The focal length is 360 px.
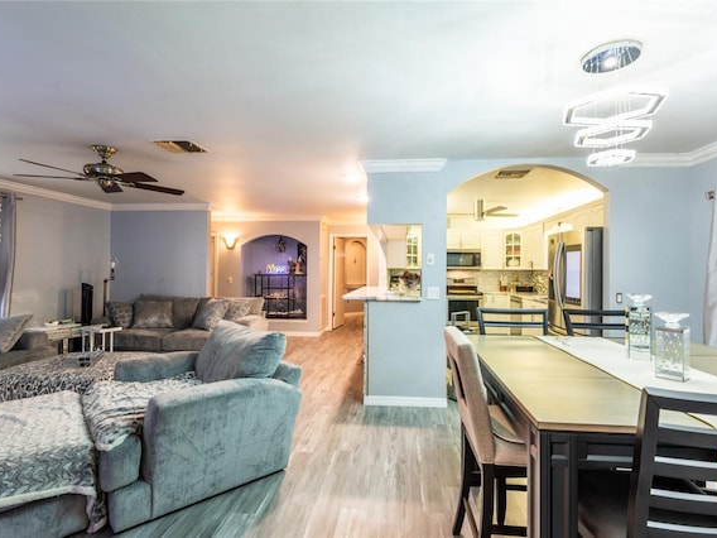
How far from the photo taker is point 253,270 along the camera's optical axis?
337 inches

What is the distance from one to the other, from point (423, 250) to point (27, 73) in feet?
9.94

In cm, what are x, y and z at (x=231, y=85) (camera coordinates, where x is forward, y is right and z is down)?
(211, -74, -108)

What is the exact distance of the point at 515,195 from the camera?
5.16 meters

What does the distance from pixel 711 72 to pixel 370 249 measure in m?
6.43

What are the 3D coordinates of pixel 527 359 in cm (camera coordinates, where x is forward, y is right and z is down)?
(188, 90, 48)

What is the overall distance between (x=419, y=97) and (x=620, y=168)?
2.39 metres

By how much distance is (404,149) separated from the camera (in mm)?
3177

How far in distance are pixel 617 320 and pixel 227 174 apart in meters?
4.49

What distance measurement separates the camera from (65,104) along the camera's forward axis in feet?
7.81

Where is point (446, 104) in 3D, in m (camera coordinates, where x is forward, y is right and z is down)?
(2.28, 0.57, -1.06)

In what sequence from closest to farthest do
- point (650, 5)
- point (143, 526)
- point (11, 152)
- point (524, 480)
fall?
point (650, 5), point (143, 526), point (524, 480), point (11, 152)

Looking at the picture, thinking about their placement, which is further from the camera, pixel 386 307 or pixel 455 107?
pixel 386 307

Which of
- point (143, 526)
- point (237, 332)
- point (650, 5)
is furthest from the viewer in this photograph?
point (237, 332)

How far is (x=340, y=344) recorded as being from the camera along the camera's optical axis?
6614 mm

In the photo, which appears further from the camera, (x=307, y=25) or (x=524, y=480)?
(x=524, y=480)

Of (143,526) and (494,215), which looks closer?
(143,526)

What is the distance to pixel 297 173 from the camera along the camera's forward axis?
4.05m

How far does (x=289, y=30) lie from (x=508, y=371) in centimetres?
184

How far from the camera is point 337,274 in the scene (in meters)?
8.69

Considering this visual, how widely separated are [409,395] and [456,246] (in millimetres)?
4138

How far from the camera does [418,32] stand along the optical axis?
159cm

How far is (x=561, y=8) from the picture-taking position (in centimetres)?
142
